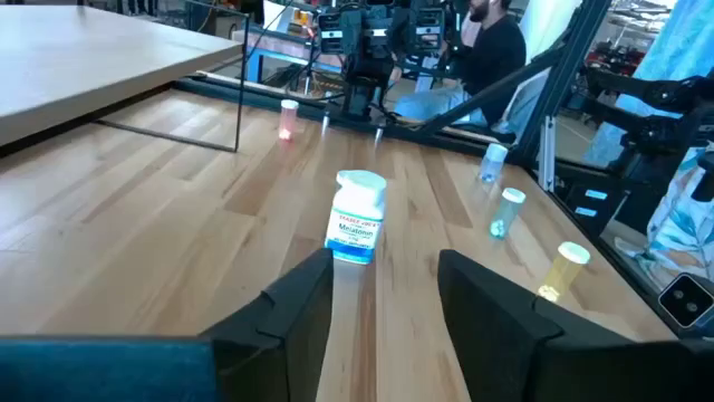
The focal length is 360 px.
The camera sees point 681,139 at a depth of 0.69 meters.
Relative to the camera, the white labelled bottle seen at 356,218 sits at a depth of 0.33 meters.
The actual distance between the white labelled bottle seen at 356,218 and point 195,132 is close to 0.35 meters.
